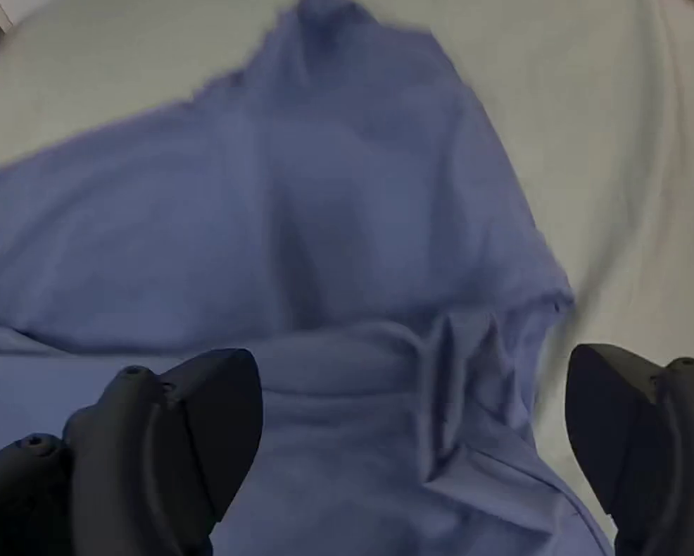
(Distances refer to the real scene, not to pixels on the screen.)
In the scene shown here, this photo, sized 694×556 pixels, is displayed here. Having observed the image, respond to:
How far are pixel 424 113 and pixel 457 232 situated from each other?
0.085 m

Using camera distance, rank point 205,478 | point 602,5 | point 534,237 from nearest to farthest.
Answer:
point 205,478, point 534,237, point 602,5

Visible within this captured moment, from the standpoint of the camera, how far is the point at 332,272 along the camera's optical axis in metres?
0.206

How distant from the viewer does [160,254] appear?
238mm

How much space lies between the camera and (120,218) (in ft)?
0.857

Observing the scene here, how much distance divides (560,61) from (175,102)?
1.045 feet

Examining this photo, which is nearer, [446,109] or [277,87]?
[446,109]

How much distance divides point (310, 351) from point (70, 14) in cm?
86.4

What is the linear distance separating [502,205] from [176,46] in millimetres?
380

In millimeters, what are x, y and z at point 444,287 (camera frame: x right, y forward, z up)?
(46, 188, -5)

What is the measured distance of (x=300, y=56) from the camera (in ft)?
0.873

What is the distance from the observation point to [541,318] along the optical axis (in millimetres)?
171

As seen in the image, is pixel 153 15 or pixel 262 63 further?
pixel 153 15

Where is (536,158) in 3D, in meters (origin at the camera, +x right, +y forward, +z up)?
(0.111, 0.209, 0.067)

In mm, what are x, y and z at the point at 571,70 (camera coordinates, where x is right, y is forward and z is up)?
(162, 230, 145)

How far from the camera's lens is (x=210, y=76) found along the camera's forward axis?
1.036 ft

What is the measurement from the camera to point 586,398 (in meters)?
0.097

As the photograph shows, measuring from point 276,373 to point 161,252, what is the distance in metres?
0.112

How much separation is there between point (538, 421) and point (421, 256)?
3.83 inches

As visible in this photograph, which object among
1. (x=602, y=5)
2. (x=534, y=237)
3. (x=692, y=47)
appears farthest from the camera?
(x=602, y=5)

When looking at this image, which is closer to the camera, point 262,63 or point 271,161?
point 271,161

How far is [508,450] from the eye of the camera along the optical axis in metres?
0.153

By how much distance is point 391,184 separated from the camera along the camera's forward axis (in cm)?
21.8
